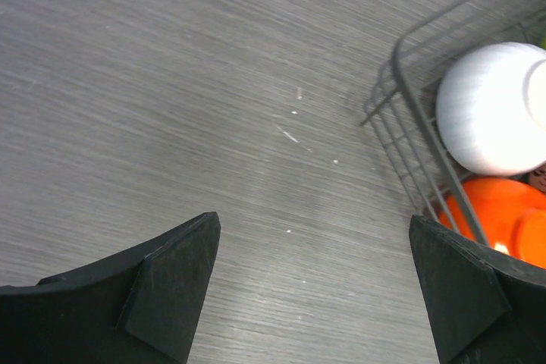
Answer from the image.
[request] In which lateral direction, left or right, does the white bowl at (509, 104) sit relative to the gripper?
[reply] right
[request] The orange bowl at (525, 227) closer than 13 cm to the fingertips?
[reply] no
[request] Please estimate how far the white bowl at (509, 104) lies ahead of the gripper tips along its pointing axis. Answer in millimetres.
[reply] 118 mm
